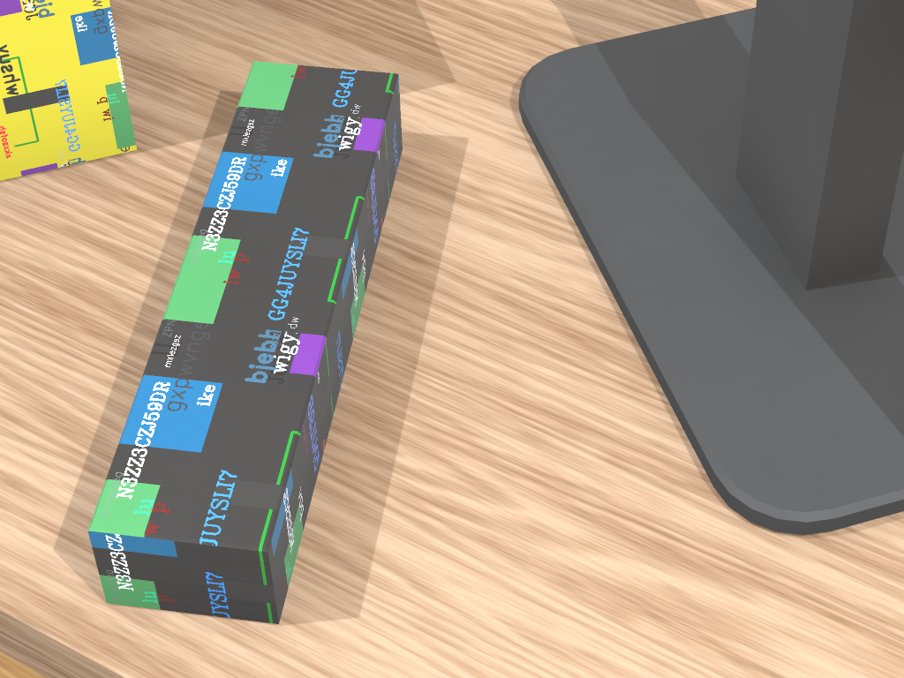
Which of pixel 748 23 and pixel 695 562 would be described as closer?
pixel 695 562

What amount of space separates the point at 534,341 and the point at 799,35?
12.4 cm

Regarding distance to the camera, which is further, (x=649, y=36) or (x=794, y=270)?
(x=649, y=36)

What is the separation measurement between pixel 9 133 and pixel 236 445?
173 mm

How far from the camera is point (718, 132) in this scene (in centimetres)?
66.0

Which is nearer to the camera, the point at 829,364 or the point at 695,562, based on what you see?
the point at 695,562

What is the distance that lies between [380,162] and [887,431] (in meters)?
0.182

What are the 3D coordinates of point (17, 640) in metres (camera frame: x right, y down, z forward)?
(-0.124, 0.086, 0.557)

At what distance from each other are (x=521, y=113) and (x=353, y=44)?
74 mm

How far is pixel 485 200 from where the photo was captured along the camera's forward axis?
65.4cm

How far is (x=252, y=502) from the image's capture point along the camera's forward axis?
525 mm

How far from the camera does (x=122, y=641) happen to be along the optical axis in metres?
0.538

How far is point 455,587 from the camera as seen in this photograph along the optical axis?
54.8 cm

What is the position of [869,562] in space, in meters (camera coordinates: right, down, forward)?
(0.118, 0.063, 0.551)

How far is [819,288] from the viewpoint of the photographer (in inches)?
24.00

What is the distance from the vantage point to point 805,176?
587mm

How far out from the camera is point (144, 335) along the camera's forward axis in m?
0.615
